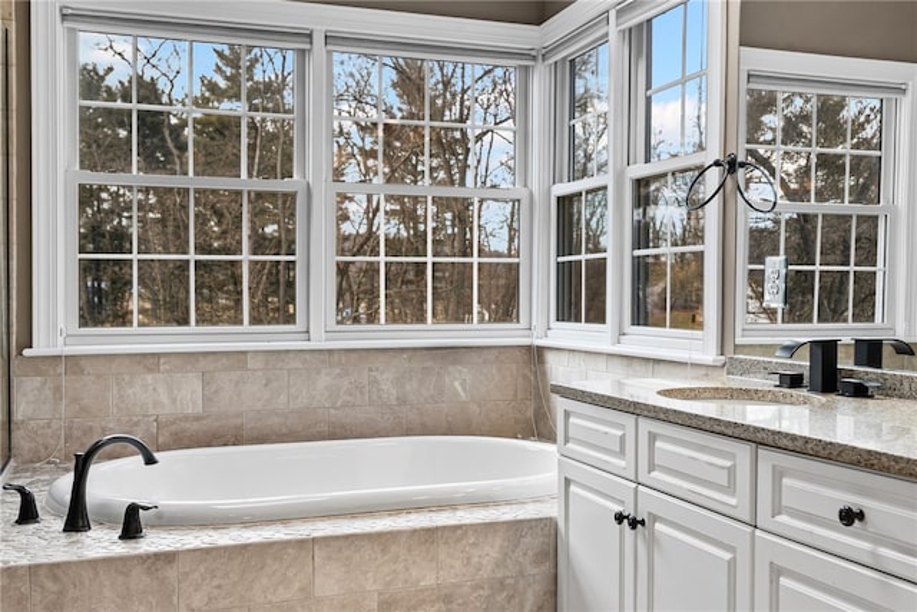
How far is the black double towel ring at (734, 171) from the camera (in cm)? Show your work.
Opposite edges: (685, 193), (779, 195)
True size ≈ 30.3 cm
Size in pixels = sqrt((779 - 685)^2 + (195 - 193)^2) = 94 px
Focal length ≈ 870 px
Distance = focal length * true size / size in pixels = 870 * 30.3 / 94 = 280.4 cm
